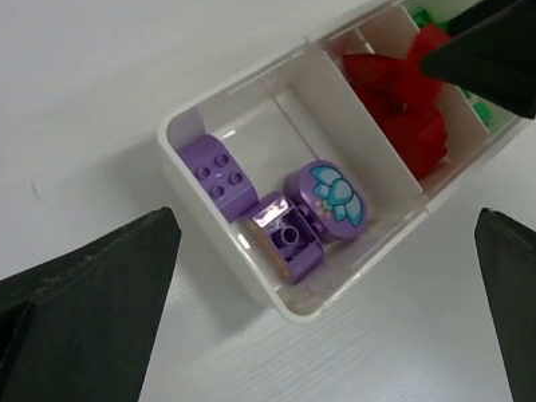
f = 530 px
1. I need the width of the small purple plastic lego brick at [296, 249]. In centimeters, please. Format: JSON
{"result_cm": 3.2}
2. how long is the thing, the small purple plastic lego brick at [296, 249]
In centimeters, please. Format: JSON
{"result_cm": 6.1}
3. Estimate the distance from the camera to the small purple plastic lego brick at [296, 249]. In centimeters, please. Format: JSON
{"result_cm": 38.1}
